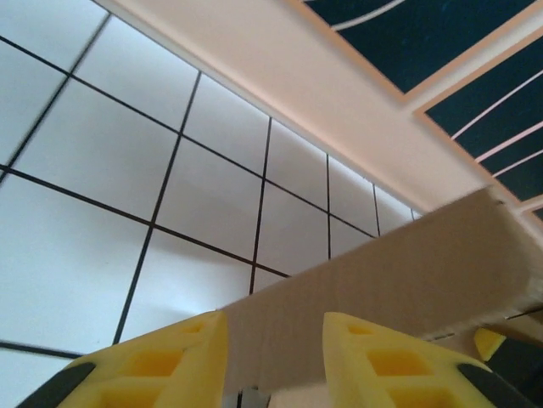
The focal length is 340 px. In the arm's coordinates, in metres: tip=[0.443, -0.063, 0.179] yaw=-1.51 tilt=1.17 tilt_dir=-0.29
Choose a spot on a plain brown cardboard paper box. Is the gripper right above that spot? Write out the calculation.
Plain brown cardboard paper box: at (461, 268)
Spot straight below the gripper: (102, 379)
Offset right in the picture: about 0.062 m
Offset up in the picture: about 0.024 m
Picture right, in the arm's axes = (cos(yaw), sin(yaw)) = (cos(-1.51), sin(-1.51)) = (0.061, -0.998)
Picture up, in the arm's axes = (-sin(yaw), cos(yaw)) = (0.998, 0.061)
Move = offset right * picture right + offset up * picture up = 0.062 * (0.061, -0.998) + 0.024 * (0.998, 0.061) = (0.028, -0.060) m
New position = tip + move = (0.443, -0.063) + (0.028, -0.060) = (0.471, -0.123) m
Distance to move = sqrt(0.028^2 + (-0.060)^2) = 0.066 m
Lined up (within 0.02 m)? 0.066 >= 0.02, so no
